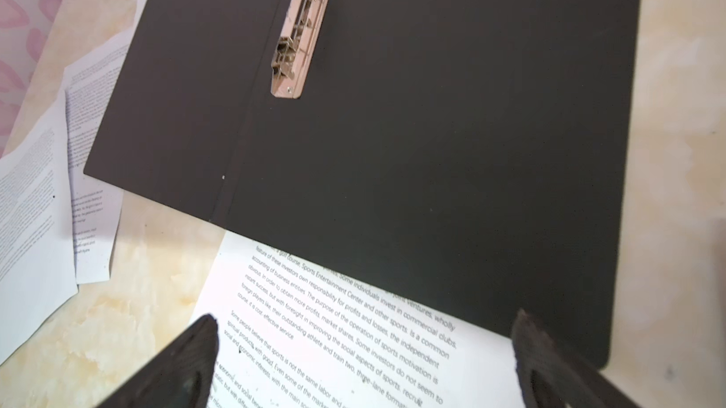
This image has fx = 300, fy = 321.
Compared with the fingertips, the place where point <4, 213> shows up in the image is higher.
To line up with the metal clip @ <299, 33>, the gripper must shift left.
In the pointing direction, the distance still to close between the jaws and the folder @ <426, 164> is 4 in.
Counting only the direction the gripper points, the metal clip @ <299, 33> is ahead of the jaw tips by 7 in.
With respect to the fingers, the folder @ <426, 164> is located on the right.
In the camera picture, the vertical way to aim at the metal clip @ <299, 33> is up.
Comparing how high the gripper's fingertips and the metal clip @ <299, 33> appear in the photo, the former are lower.
